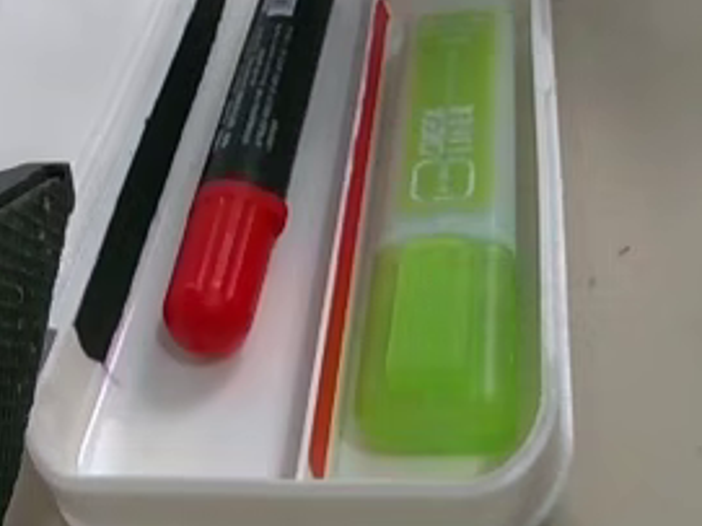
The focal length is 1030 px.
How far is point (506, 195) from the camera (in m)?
0.19
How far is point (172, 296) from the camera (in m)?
0.19
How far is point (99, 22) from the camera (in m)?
0.23
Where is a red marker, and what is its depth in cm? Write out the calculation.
Position in the image: (252, 146)
Endpoints: (215, 136), (294, 162)
Size in the image = sqrt((294 - 215)^2 + (162 - 136)^2) = 83 px
Real size: about 1.7 cm
Distance from the camera = focal length * real size / size in the image = 1030 * 1.7 / 83 = 21.1 cm
